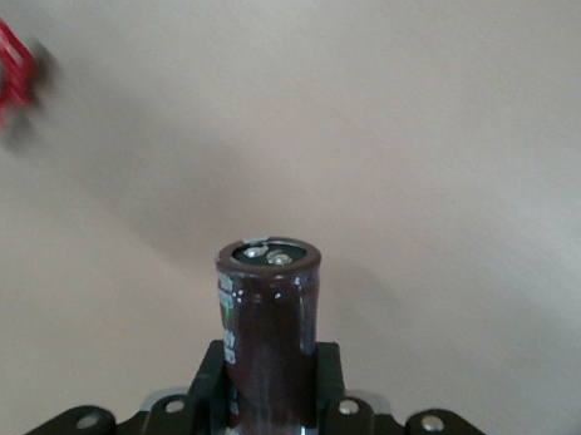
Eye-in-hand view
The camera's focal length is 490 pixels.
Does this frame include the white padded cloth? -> no
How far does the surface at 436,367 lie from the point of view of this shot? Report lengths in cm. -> around 24.1 centimetres
